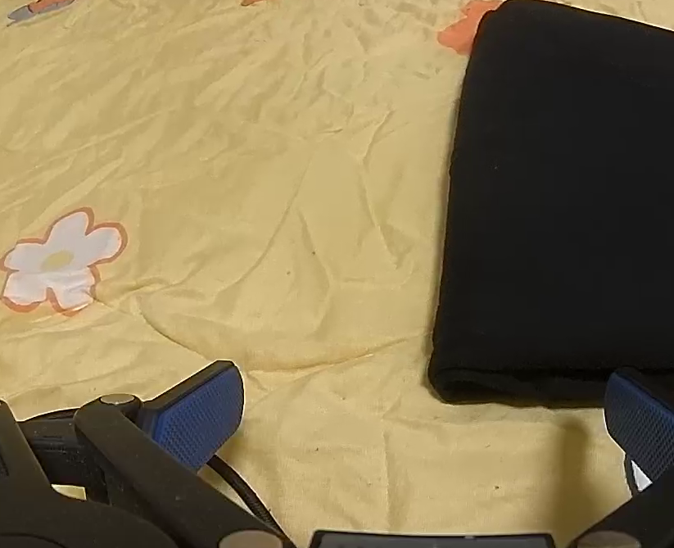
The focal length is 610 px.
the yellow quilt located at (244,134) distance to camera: 301 mm
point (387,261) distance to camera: 229 mm
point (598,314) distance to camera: 174 mm
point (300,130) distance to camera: 297 mm
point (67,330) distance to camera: 226 mm
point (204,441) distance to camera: 129 mm
